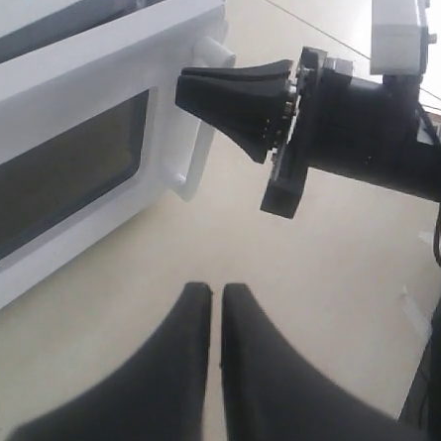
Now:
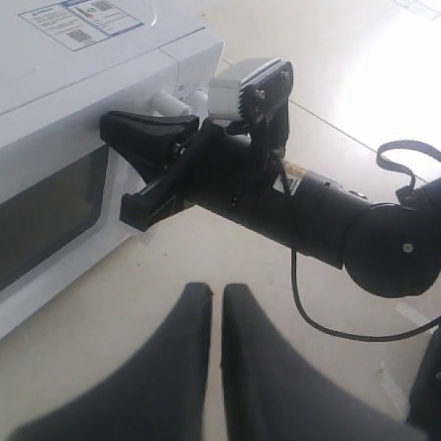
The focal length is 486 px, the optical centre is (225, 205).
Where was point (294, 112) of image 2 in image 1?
[313, 37]
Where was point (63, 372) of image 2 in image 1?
[91, 302]
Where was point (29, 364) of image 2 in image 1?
[57, 295]
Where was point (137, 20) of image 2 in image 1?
out of view
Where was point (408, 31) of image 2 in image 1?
out of view
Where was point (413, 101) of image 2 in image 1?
out of view
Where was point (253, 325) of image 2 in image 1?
on the gripper
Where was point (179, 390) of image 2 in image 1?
on the gripper
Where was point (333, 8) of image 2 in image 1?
out of view
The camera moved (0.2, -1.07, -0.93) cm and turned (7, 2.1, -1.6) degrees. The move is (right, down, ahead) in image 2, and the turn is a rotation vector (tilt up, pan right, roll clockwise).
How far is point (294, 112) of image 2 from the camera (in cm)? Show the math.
Match in image 1: (313, 37)
Lens distortion: small
Without the rotation = (313, 37) rotated by (-7, -2.1, 1.6) degrees = (296, 104)
Disparity in y = 104 − 112 = -8 px, too small to triangulate
Estimated depth ≈ 91.7 cm
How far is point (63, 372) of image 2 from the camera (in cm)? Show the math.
Match in image 1: (91, 302)
Lens distortion: small
Without the rotation = (91, 302) rotated by (-7, -2.1, 1.6) degrees = (63, 363)
Disparity in y = 363 − 372 = -9 px, too small to triangulate
Estimated depth ≈ 48.7 cm
